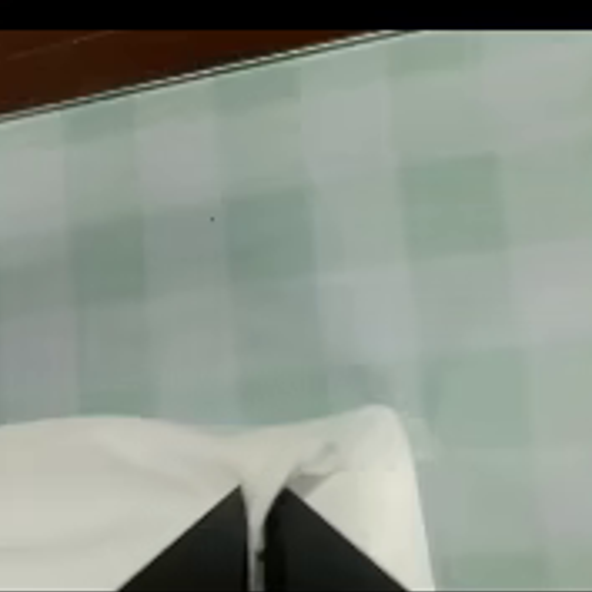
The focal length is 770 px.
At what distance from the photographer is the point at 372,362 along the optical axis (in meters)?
0.34

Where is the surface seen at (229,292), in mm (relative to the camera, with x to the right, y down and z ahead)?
(-31, -2, 358)

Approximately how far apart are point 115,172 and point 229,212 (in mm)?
65

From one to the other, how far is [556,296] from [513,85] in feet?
0.31

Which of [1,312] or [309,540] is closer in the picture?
[309,540]

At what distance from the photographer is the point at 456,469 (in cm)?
32.2

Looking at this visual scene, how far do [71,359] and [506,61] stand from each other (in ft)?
0.79

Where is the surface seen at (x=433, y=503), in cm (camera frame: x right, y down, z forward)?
(5.8, 8.8, 32.2)

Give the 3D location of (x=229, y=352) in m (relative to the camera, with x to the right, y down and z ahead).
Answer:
(-0.031, 0.026, 0.353)

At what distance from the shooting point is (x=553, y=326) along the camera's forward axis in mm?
325

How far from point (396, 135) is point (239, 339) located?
0.381ft

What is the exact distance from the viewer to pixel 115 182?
15.04 inches

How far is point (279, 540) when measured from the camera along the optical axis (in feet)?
0.53

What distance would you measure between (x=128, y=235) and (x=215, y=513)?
23.1cm

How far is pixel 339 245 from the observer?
0.35 meters

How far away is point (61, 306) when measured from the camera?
0.38 metres

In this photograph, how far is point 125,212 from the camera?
0.38m

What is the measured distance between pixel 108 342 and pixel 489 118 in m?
0.20

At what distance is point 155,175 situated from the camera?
377mm

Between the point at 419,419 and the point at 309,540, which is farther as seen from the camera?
the point at 419,419

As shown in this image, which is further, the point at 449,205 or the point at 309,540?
the point at 449,205
